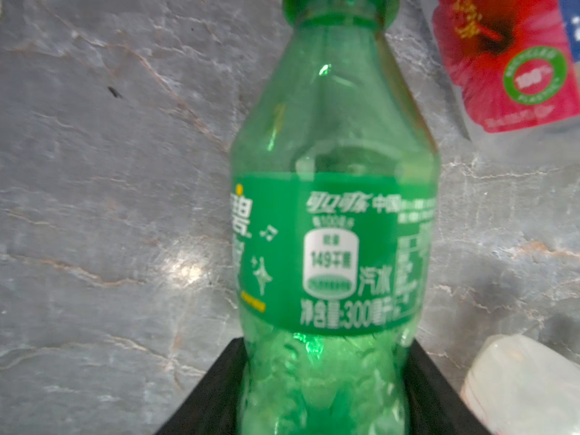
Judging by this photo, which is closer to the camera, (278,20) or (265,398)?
(265,398)

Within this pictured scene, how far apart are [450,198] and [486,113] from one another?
0.051 metres

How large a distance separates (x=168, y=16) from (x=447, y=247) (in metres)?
0.169

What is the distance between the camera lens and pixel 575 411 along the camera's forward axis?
9.0cm

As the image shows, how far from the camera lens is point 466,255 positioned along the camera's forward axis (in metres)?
0.136

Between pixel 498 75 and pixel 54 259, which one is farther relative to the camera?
pixel 54 259

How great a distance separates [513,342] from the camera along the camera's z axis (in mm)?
118

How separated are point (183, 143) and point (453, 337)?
0.185 metres

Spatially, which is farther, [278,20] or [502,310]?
[502,310]

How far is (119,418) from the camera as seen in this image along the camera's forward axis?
0.133 metres

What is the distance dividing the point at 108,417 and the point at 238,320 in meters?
0.075

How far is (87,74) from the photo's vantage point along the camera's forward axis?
0.103 meters

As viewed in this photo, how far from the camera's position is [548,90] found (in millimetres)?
67

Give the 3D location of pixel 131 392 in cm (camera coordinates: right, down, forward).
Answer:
(-7.7, 8.0, 13.1)

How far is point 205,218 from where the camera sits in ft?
0.387

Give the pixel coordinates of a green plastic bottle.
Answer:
(334, 226)

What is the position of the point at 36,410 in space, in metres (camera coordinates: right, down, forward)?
(-0.115, 0.083, 0.128)

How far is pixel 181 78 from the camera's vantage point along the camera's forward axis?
4.17 inches
